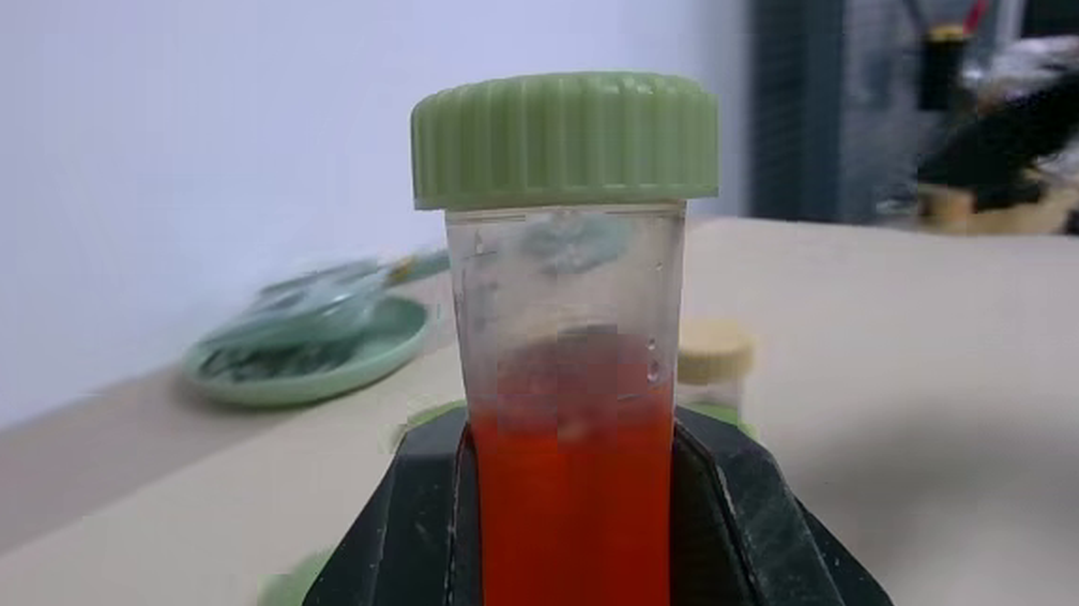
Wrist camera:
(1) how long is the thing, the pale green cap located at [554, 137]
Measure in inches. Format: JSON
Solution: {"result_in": 1.2}
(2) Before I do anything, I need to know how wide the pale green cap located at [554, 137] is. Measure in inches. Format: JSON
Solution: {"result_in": 0.5}
